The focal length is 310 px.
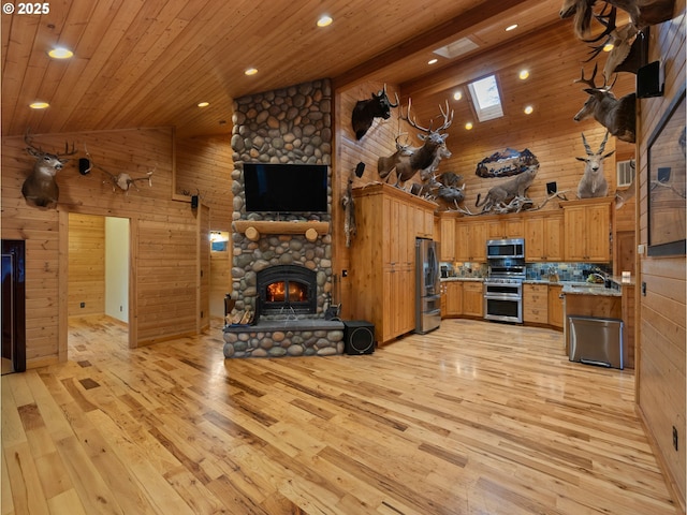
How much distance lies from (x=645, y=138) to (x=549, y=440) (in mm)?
2360

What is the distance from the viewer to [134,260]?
4934 mm

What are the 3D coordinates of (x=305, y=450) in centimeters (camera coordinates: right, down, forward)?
(-26, 134, 216)

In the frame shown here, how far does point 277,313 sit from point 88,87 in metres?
3.32

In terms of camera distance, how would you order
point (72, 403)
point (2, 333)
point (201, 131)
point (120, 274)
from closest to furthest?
point (72, 403), point (2, 333), point (201, 131), point (120, 274)

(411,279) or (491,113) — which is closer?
(411,279)

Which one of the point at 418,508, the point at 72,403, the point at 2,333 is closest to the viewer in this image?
the point at 418,508

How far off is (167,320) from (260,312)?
6.17 feet

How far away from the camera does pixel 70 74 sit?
262 cm

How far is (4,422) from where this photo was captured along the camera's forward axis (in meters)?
2.57

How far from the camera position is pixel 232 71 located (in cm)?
371

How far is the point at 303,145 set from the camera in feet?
15.5

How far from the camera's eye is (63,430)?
8.03ft

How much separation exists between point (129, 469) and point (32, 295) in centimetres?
340

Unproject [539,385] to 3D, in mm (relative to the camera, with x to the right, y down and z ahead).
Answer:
(2045, 1339, 3254)

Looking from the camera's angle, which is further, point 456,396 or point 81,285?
point 81,285

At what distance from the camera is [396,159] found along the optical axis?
550 cm

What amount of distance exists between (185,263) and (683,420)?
6061mm

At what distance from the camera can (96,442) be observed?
2275mm

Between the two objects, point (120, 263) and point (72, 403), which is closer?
point (72, 403)

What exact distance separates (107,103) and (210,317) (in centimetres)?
469

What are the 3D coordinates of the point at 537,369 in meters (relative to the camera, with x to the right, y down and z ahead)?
(2.32, 1.34, 3.74)

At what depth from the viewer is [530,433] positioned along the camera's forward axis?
236cm
